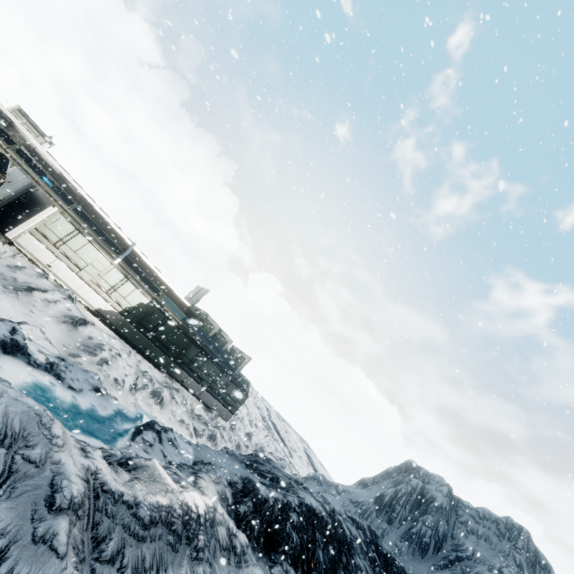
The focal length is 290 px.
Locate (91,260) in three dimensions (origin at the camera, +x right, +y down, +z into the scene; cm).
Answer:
(-1130, -153, 1662)

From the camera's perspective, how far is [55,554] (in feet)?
10.8

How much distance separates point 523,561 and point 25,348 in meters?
37.4

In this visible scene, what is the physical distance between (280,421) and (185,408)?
40.4 m

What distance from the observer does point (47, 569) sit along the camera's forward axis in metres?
3.15

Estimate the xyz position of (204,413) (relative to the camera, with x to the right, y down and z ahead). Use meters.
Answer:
(-6.07, 9.23, 21.02)

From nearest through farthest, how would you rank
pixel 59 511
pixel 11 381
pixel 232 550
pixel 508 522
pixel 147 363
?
pixel 59 511 → pixel 232 550 → pixel 11 381 → pixel 147 363 → pixel 508 522

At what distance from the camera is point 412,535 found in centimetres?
2406

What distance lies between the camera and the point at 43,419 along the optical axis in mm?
4453

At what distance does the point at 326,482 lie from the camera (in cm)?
3047

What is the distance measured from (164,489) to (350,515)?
17.7 meters

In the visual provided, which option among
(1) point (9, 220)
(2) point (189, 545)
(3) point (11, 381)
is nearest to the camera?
(2) point (189, 545)

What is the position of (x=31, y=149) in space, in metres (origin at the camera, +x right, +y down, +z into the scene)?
(-14.64, -7.90, 16.47)

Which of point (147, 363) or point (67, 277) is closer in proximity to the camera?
point (67, 277)

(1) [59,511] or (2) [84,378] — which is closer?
(1) [59,511]

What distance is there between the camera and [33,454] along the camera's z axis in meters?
3.94

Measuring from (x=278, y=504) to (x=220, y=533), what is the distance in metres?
5.28

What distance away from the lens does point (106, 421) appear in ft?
34.3

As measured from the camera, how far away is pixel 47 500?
361 cm

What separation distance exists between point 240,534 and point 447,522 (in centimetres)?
2729

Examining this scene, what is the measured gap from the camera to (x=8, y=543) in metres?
3.07

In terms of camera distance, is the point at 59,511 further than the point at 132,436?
No

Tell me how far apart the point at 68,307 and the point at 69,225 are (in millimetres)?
5109
